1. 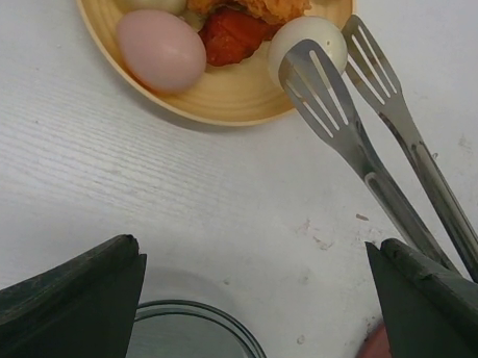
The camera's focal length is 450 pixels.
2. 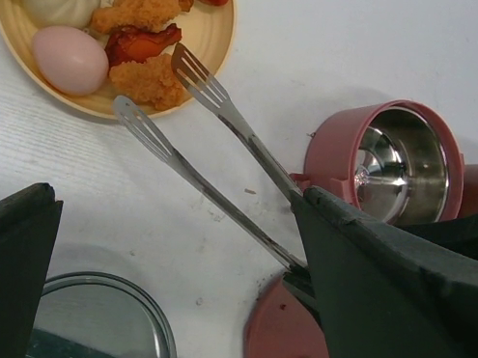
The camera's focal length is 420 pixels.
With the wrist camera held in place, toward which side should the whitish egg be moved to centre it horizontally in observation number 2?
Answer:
right
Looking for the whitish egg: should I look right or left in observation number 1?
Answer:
right
